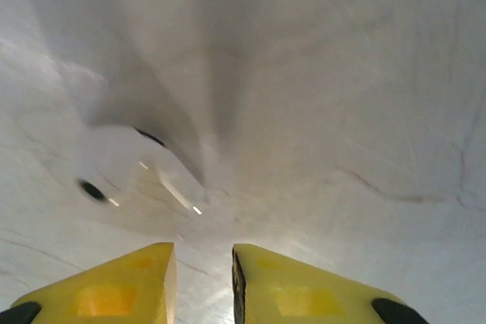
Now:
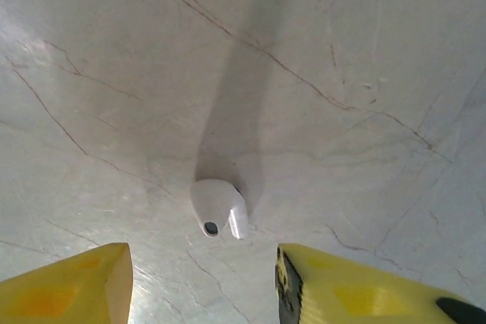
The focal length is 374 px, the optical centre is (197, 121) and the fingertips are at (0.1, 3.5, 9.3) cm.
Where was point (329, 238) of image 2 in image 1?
[356, 187]
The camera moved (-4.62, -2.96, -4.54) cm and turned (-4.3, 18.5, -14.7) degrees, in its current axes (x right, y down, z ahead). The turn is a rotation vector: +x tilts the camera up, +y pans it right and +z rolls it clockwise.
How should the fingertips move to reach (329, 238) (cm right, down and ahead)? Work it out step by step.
Match in image 1: (356, 187)
Lens distortion: small
Corrected for the turn = (356, 187) rotated by (4.3, -18.5, 14.7) degrees = (211, 175)
Disparity in x = 211 - 329 = -118 px
Pixels from centre = 211 - 197 = 14 px
Depth = (focal length * move right - pixels from centre * move ahead) / disparity = (374 * (-4.62) - 14 * (-4.54)) / (-118) = (-1727.88 - (-63.56)) / (-118) = -1664.32 / (-118) = 14.1 cm
Right of the camera = (x - centre x) * depth / focal length = (329 - 197) * 14.1 / 374 = 5.0 cm
Down from the camera = (y - centre y) * depth / focal length = (238 - 121) * 14.1 / 374 = 4.4 cm
Offset = (right, down, depth) - fingertips = (5.0, 4.4, 14.1) - (0.1, 3.5, 9.3) = (4.9, 0.9, 4.8) cm
Between the fingers? no
